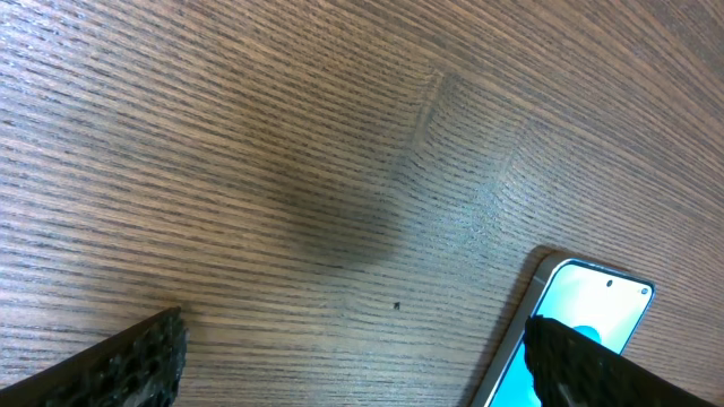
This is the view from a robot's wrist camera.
(1) How far ahead of the fingertips is the phone at (582, 293), measured along the gripper's pointing direction?
Solution: The phone at (582, 293) is 4.6 centimeters ahead.
(2) How far to the side of the end effector does the phone at (582, 293) lie?
Solution: Best guess: 8.9 centimeters to the right.
